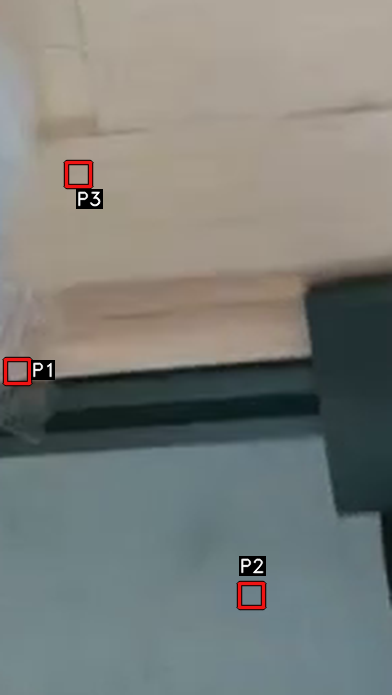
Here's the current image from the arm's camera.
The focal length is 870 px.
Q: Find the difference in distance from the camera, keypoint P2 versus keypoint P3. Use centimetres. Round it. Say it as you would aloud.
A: one hundred five centimetres
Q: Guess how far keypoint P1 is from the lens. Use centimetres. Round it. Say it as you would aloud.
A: twenty centimetres
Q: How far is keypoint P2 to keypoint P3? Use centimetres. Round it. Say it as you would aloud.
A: one hundred twelve centimetres
